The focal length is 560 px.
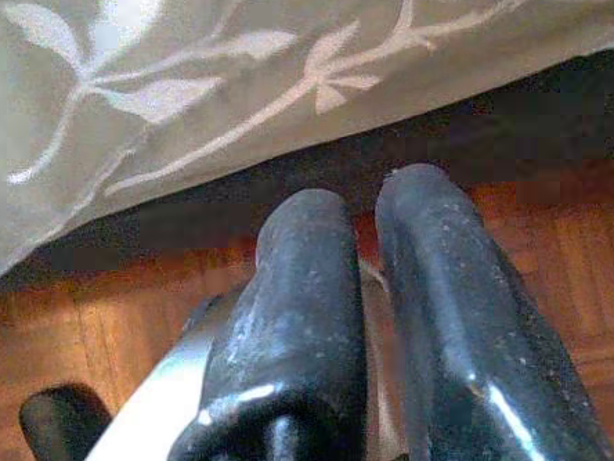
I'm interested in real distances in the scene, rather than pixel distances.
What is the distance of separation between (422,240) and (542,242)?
618mm

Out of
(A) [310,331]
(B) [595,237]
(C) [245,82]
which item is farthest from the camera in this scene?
(B) [595,237]

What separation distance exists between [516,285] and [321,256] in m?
0.023

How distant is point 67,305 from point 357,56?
0.621 metres

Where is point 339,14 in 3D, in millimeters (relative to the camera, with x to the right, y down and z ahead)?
(10, -67, 176)

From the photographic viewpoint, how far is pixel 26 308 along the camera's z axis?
0.714 metres

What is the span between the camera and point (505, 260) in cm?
6.6

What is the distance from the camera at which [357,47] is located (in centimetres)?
19.0

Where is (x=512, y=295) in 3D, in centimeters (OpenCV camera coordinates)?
(2.3, 0.7, 6.0)

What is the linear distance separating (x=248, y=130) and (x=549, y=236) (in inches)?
20.62

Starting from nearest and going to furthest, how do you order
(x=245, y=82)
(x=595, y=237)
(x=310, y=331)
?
(x=310, y=331) < (x=245, y=82) < (x=595, y=237)

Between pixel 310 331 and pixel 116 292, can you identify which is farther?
pixel 116 292

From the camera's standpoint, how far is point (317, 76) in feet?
0.636

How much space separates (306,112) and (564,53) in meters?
0.142

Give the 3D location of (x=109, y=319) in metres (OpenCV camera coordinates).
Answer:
(-0.242, 0.110, 0.695)

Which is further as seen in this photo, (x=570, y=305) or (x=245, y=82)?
(x=570, y=305)

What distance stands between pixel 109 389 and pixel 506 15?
63.8 cm

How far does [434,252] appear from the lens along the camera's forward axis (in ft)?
0.217

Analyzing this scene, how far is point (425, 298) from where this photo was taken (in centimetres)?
6.3

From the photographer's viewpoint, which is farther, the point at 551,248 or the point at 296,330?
the point at 551,248

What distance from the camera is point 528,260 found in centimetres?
63.0

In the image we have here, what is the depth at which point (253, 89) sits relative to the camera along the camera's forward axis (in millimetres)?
191

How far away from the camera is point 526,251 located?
631mm
